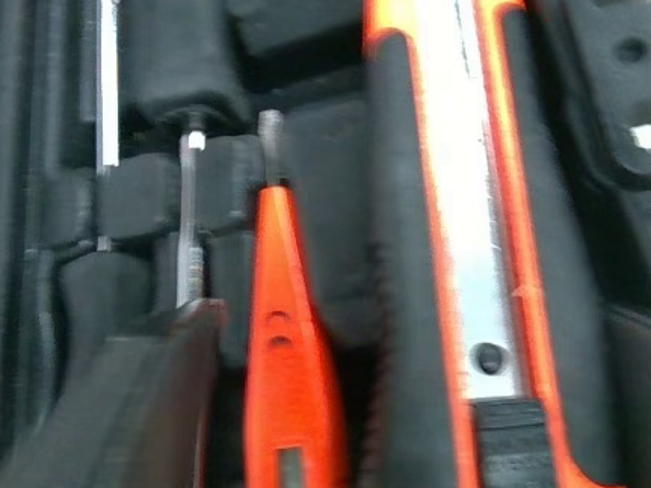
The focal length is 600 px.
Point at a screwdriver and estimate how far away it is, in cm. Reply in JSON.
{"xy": [293, 414], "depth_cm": 10.3}
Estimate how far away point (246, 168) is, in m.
0.117
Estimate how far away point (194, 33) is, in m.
0.126
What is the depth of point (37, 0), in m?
0.144
